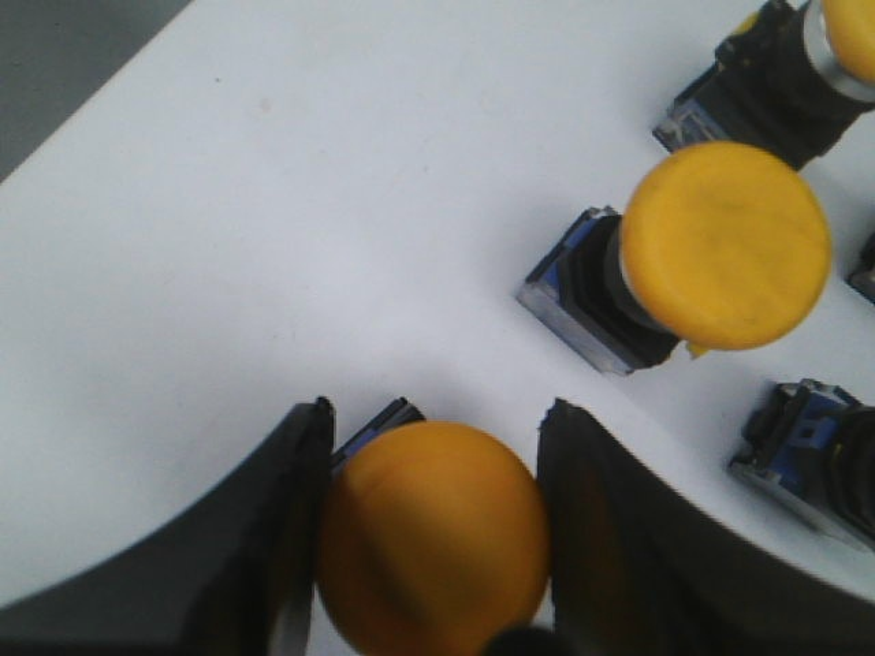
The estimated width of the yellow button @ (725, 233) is 4 cm.
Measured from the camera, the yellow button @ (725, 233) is 12 cm away.
